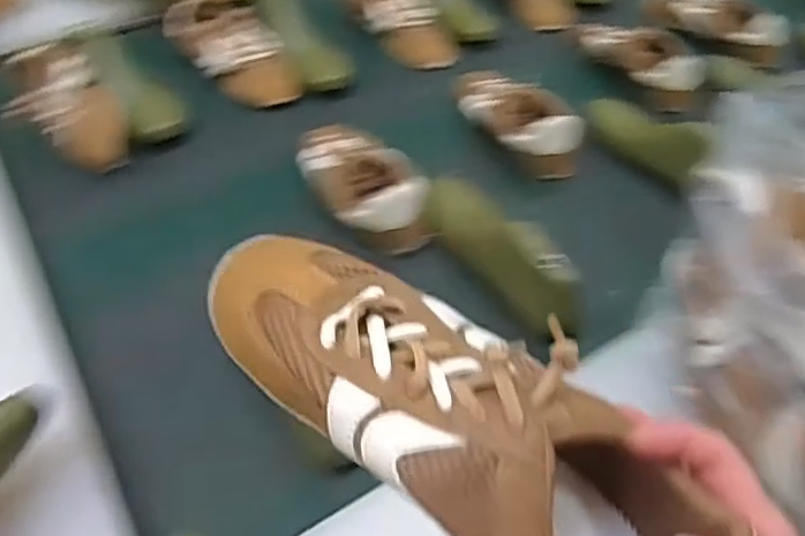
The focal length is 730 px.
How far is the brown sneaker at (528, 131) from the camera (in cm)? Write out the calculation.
Edges: (460, 76), (572, 174)
True size across the view ≈ 19.1 cm
Size in the image = √((572 - 460)² + (174 - 76)²) = 149 px
Distance from the camera = focal length · true size / size in the image = 730 · 19.1 / 149 = 93.6 cm
